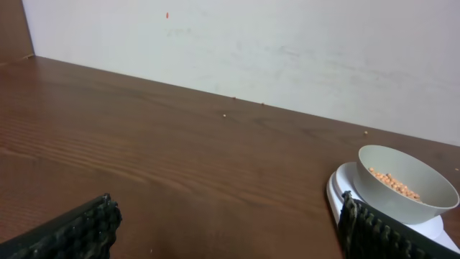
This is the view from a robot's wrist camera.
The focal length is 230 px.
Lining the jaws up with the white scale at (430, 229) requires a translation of 0.251 metres right and 0.170 metres down.
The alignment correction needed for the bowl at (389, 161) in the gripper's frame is 0.242 metres right and 0.128 metres down.
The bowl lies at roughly 0.356 metres from the camera.
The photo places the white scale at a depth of 0.293 metres.
